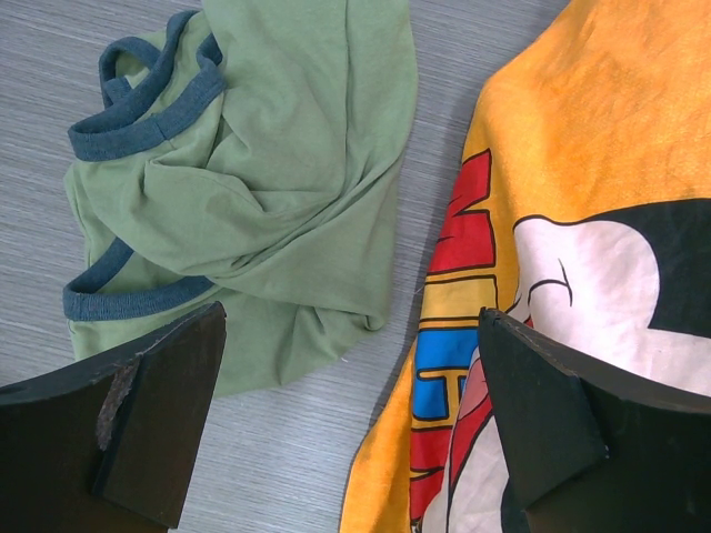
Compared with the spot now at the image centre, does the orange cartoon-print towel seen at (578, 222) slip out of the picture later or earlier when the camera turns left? earlier
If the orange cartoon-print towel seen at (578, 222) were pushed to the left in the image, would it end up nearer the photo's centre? yes
